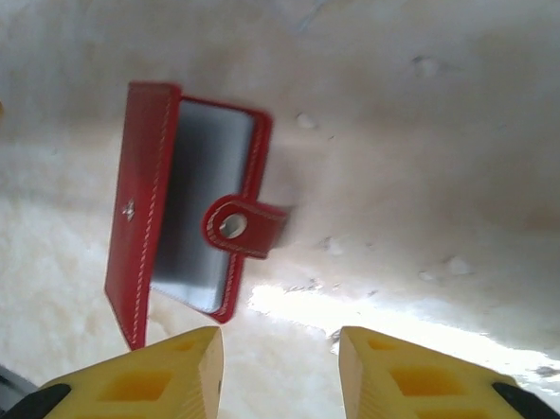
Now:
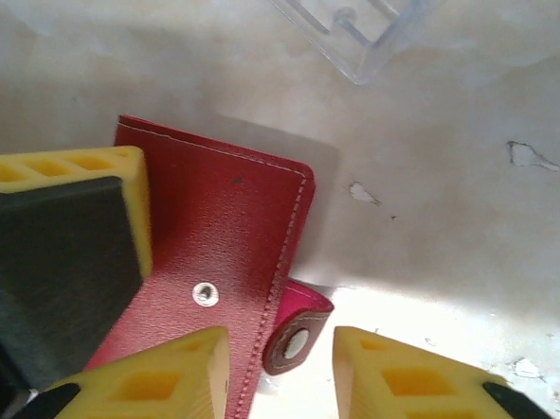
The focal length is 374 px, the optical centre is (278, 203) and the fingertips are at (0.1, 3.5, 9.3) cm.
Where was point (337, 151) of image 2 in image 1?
[285, 91]
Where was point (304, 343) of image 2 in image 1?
[245, 226]
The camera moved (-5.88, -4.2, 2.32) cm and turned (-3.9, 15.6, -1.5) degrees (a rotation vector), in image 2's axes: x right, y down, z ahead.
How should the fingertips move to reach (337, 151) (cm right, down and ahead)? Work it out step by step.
In image 1: (285, 91)
Lens distortion: small
With the camera's turn undone = (285, 91) rotated by (3.9, -15.6, 1.5) degrees = (183, 57)
Shift in x = 183 - 337 = -154 px
Pixels from centre = 183 - 278 = -95 px
Depth = (focal length * move right - pixels from centre * move ahead) / shift = (374 * (-5.88) - (-95) * 2.32) / (-154) = (-2199.12 - (-220.4)) / (-154) = -1978.72 / (-154) = 12.8 cm
Right of the camera = (x - centre x) * depth / focal length = (337 - 278) * 12.8 / 374 = 2.0 cm
Down from the camera = (y - centre y) * depth / focal length = (151 - 203) * 12.8 / 374 = -1.8 cm
From the fingertips = (right, down, depth) - fingertips = (2.0, -1.8, 12.8) - (0.1, 3.5, 9.3) = (1.9, -5.3, 3.5) cm
Between the fingers? no
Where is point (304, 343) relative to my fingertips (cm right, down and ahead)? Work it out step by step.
In image 1: (245, 226)
Lens distortion: small
With the camera's turn undone = (245, 226) rotated by (3.9, -15.6, 1.5) degrees = (137, 199)
Shift in x = 137 - 304 = -167 px
Pixels from centre = 137 - 278 = -141 px
Depth = (focal length * move right - pixels from centre * move ahead) / shift = (374 * (-5.88) - (-141) * 2.32) / (-167) = (-2199.12 - (-327.12)) / (-167) = -1872 / (-167) = 11.2 cm
Right of the camera = (x - centre x) * depth / focal length = (304 - 278) * 11.2 / 374 = 0.8 cm
Down from the camera = (y - centre y) * depth / focal length = (343 - 203) * 11.2 / 374 = 4.2 cm
From the fingertips = (right, down, depth) - fingertips = (0.8, 4.2, 11.2) - (0.1, 3.5, 9.3) = (0.7, 0.7, 1.9) cm
Between the fingers? maybe
